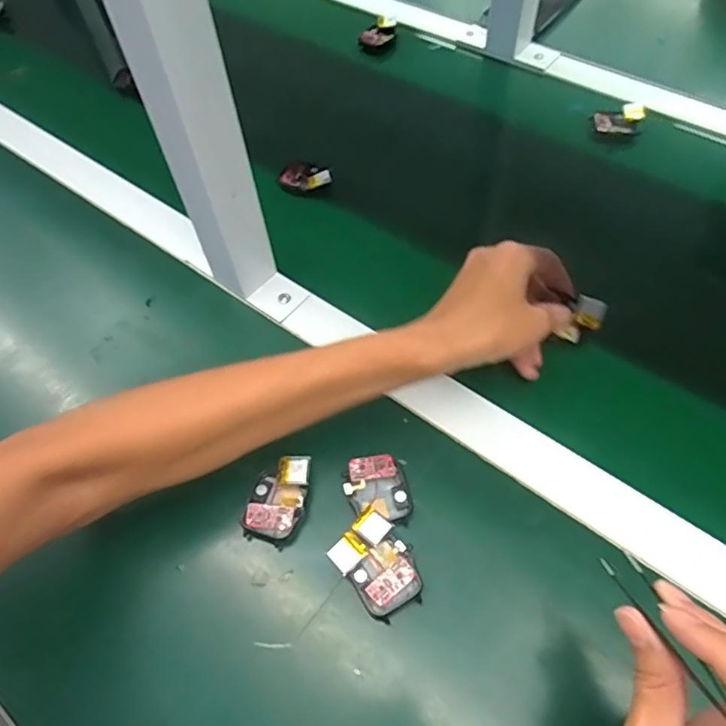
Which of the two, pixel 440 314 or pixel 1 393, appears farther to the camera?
pixel 1 393

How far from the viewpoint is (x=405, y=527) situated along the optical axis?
37.6 cm

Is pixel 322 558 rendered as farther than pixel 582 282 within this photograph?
No

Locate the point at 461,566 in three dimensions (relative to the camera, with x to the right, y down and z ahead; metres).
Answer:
(0.062, 0.129, 0.360)

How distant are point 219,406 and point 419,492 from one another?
150 millimetres

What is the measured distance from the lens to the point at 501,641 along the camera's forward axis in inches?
13.22

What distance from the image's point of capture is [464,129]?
69.2cm

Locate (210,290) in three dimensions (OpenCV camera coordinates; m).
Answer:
(-0.133, -0.063, 0.495)

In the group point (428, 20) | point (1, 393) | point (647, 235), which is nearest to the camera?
point (1, 393)

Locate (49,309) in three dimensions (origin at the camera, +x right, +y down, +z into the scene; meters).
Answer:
(-0.265, -0.045, 0.479)

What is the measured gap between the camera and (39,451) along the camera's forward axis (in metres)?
0.292

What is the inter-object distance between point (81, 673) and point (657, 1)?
1072 millimetres

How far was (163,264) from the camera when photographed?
1.671 feet

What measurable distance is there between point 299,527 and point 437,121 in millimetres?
520

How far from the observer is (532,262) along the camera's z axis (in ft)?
1.290

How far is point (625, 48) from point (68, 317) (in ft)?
2.955

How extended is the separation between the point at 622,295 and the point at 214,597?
109.2 centimetres

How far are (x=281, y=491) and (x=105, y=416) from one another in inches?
4.92

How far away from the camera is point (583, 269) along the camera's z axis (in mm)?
1180

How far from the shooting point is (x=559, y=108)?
2.003 feet

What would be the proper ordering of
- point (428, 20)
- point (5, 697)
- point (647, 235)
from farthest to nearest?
point (647, 235)
point (428, 20)
point (5, 697)

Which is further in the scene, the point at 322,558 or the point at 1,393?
the point at 1,393

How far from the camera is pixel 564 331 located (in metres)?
0.442
